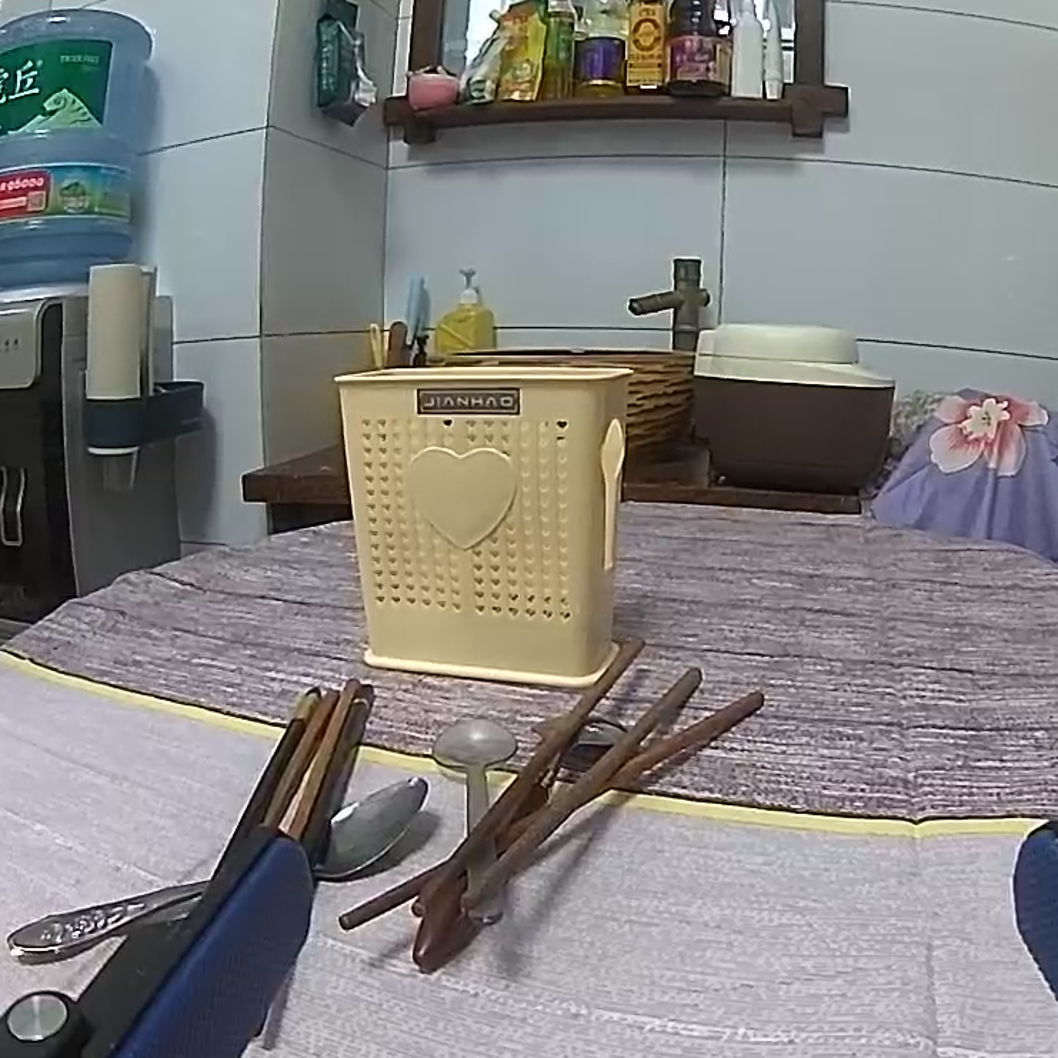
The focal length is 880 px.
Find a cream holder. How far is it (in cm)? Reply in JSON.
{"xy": [481, 517], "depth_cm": 41.9}
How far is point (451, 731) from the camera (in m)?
0.365
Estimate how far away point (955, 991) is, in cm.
22.2
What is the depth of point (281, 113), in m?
1.031
